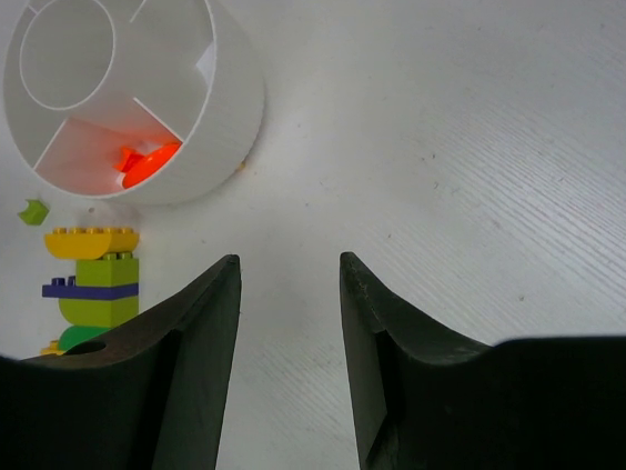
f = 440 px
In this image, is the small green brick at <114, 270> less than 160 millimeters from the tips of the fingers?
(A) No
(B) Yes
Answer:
(A)
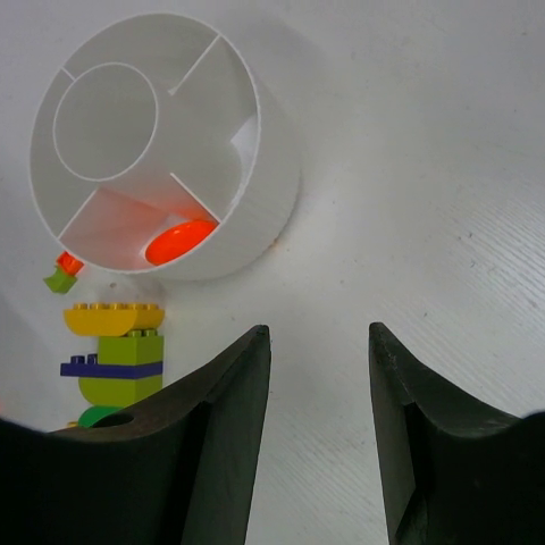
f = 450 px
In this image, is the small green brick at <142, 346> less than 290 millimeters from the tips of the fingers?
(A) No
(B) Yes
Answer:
(B)
